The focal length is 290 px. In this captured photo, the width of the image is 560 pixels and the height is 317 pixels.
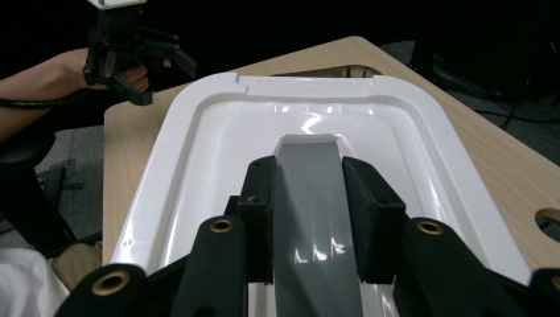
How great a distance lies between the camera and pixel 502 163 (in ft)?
1.325

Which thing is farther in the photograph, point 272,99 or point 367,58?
point 367,58

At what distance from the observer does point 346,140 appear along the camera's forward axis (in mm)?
163

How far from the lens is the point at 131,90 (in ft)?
1.144

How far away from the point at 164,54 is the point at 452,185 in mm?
403

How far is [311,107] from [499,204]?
0.328 metres

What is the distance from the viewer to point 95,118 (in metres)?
1.336

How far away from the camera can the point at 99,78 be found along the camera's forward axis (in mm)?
359

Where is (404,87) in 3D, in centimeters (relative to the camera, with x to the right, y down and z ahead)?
(8.3, -4.8, 19.0)

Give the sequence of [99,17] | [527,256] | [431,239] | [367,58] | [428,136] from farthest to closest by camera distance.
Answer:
[367,58], [99,17], [527,256], [428,136], [431,239]

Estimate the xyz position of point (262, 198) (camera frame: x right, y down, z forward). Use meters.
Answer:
(-0.005, 0.010, 0.076)

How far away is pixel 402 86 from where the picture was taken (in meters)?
0.191

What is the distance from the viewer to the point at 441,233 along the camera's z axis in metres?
0.069

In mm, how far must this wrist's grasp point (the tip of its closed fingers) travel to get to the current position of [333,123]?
70

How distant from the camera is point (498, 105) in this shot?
1.519 m

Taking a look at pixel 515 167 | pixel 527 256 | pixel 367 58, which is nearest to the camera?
pixel 527 256

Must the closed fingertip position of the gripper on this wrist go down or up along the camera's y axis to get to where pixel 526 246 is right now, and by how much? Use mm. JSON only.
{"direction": "down", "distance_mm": 90}

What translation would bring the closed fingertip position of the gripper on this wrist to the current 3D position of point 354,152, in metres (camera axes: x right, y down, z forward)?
(0.032, -0.012, 0.044)

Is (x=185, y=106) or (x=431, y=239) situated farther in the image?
(x=185, y=106)

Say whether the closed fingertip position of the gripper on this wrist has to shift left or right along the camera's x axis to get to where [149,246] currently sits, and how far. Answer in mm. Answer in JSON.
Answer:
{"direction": "left", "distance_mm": 55}

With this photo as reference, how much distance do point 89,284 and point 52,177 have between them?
167.9 centimetres

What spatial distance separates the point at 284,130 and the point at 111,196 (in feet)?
1.209

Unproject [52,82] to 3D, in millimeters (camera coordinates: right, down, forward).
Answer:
(-338, -114, 423)

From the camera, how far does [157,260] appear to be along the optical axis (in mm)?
101

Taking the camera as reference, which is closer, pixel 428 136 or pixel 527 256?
pixel 428 136

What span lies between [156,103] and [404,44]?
1886mm

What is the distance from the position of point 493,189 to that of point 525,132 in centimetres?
135.2
